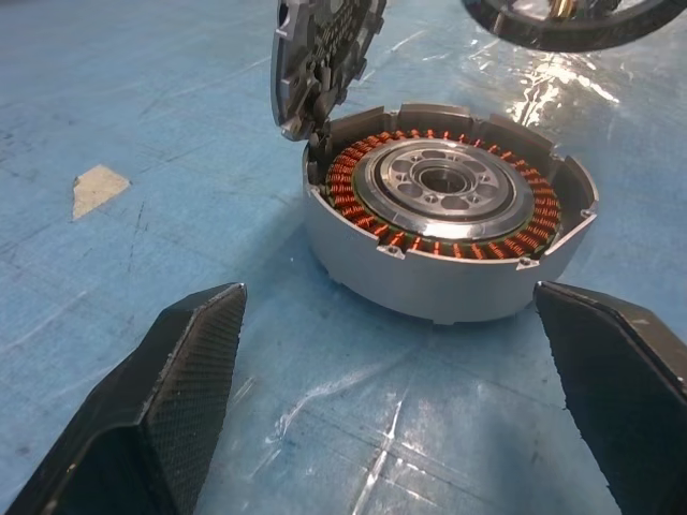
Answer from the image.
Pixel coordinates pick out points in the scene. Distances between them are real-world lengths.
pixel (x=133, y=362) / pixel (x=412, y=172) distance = 10 cm
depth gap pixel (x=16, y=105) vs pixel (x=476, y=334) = 10 cm
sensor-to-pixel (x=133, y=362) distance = 7 cm
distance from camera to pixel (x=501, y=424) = 11 cm
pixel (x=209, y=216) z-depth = 17 cm
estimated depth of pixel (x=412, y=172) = 14 cm
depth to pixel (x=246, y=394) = 11 cm
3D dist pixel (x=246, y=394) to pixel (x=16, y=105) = 23 cm
